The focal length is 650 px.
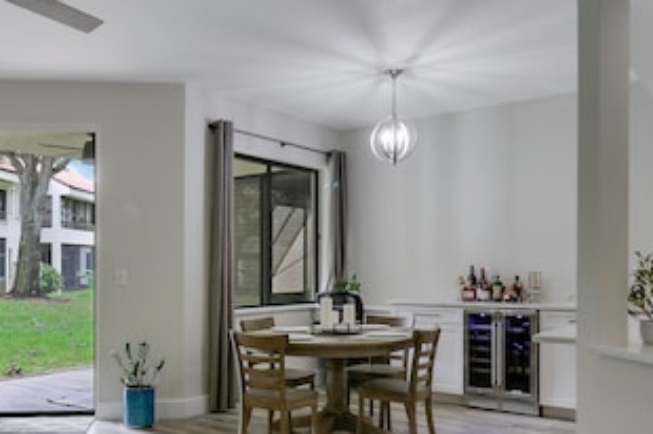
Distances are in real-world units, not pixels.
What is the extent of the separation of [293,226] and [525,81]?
2.62 metres

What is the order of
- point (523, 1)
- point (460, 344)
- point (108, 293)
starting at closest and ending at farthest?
point (523, 1) → point (108, 293) → point (460, 344)

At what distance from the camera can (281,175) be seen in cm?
700

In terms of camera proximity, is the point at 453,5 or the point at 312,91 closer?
the point at 453,5

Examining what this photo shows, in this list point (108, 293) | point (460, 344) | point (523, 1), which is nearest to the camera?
point (523, 1)

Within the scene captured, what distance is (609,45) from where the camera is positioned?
300cm

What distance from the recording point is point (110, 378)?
5.01 metres

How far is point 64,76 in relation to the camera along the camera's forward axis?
506 centimetres

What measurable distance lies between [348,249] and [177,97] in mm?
2764

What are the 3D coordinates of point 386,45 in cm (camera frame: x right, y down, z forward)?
(37, -115, 474)

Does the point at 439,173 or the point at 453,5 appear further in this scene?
the point at 439,173

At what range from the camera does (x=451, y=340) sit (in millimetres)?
6290

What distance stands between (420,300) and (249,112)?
8.25 feet

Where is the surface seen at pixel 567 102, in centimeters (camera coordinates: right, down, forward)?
(203, -96, 629)

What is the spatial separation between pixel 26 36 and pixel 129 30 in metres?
0.70

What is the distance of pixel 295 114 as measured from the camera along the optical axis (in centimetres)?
670

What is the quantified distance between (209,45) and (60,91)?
1.51m

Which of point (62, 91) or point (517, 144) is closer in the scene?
point (62, 91)

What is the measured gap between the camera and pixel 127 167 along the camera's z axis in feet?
17.1

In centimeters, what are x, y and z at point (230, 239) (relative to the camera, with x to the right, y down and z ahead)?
(-85, 20, 564)

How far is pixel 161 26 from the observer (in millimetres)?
4144

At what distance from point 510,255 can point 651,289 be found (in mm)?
3419

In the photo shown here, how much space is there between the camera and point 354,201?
24.1ft
